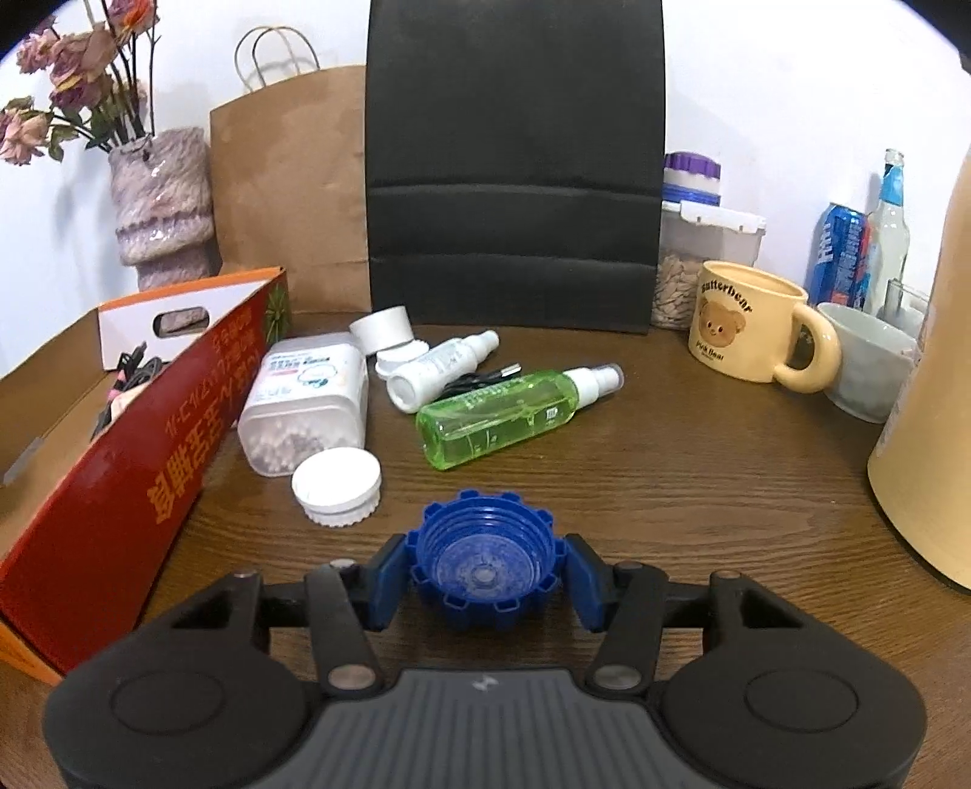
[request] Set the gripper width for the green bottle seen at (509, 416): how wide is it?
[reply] 3.3 cm
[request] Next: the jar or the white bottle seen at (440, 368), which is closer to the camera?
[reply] The jar
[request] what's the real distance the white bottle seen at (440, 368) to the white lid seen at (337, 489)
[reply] 11.3 cm
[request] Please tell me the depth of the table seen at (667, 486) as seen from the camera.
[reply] 21.9 cm
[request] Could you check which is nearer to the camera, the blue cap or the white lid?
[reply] The blue cap
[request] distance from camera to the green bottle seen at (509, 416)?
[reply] 22.7 cm
